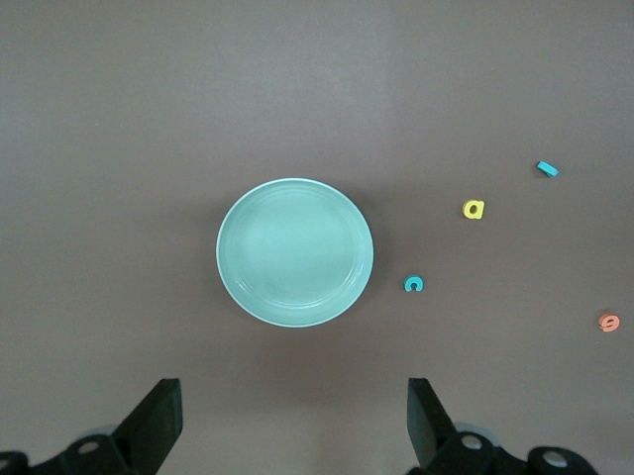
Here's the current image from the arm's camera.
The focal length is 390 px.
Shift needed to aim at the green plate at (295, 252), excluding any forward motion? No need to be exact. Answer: 2 cm left, then 2 cm up
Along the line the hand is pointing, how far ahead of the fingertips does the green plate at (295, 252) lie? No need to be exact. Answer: 34 cm
